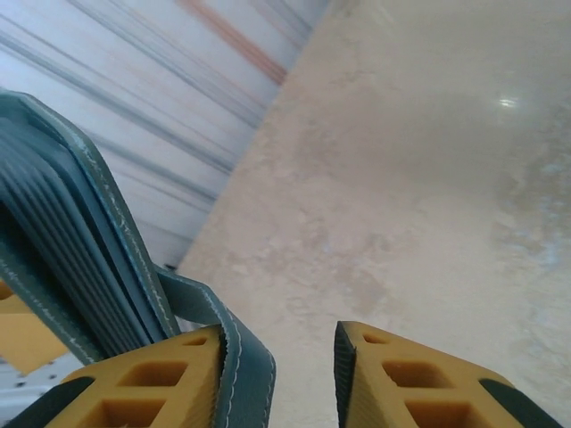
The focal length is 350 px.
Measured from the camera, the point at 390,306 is 33.4 cm away.
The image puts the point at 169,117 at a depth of 67.0 cm.
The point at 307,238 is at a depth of 45.8 cm.
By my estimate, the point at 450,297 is 29.6 cm from the camera.
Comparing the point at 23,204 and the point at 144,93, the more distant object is the point at 144,93.
